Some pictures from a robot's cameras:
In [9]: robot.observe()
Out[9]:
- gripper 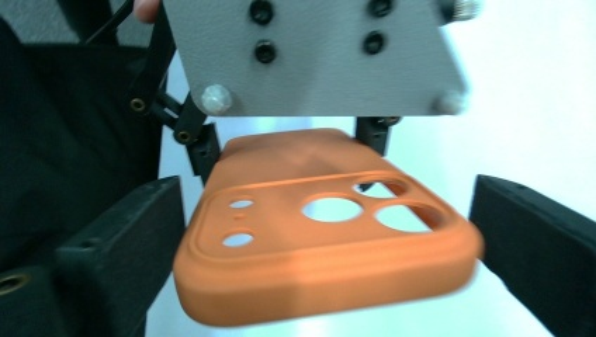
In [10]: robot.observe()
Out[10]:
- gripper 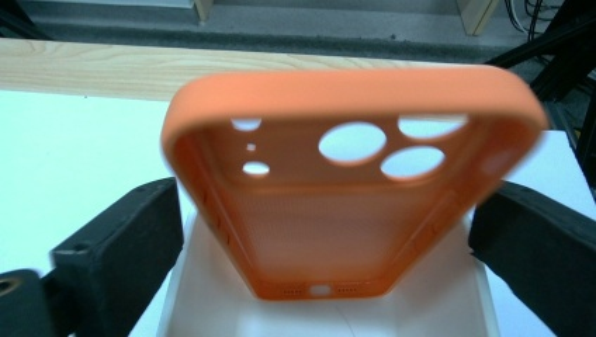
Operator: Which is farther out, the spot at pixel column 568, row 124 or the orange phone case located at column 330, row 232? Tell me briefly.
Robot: That's the spot at pixel column 568, row 124.
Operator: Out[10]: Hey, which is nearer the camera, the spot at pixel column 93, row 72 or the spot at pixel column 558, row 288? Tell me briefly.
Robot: Pretty sure it's the spot at pixel column 558, row 288.
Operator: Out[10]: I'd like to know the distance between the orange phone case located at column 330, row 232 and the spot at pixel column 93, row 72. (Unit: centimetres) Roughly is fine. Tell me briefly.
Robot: ~32 centimeters
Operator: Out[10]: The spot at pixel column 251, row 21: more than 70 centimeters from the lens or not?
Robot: Yes.
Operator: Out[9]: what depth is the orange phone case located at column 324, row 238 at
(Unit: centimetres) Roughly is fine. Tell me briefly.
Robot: About 7 centimeters.
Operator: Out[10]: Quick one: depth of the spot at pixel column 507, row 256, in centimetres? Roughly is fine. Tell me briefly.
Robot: 8 centimeters or so.
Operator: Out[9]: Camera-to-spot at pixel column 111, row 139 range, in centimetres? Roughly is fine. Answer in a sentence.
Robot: The spot at pixel column 111, row 139 sits about 26 centimeters away.
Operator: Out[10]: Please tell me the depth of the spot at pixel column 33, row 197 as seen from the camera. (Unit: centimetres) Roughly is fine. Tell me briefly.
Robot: About 22 centimeters from the camera.
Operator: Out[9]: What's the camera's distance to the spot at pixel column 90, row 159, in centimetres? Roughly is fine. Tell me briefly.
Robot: The depth is 23 centimeters.
